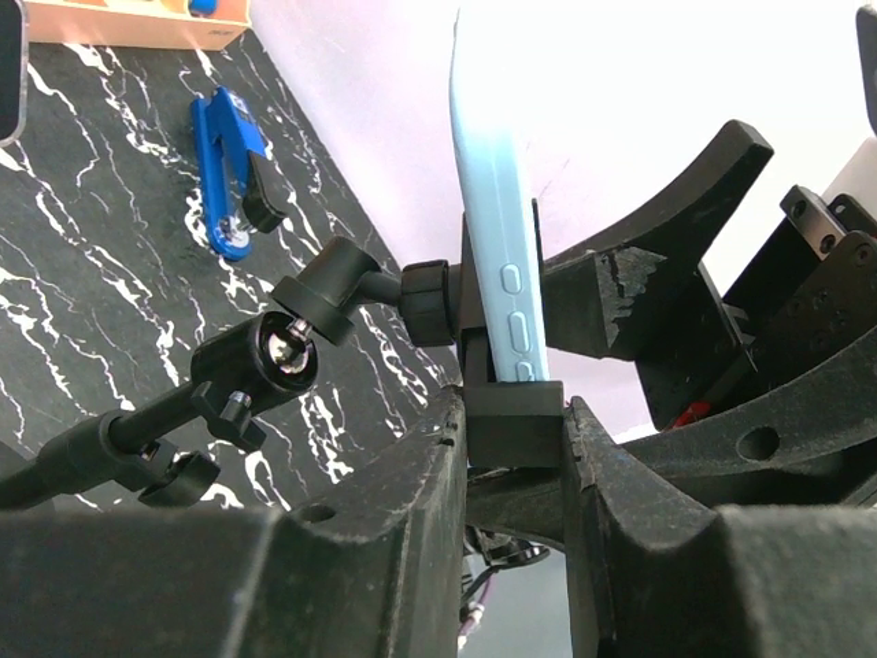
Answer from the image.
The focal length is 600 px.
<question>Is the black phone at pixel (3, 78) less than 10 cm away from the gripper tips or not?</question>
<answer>no</answer>
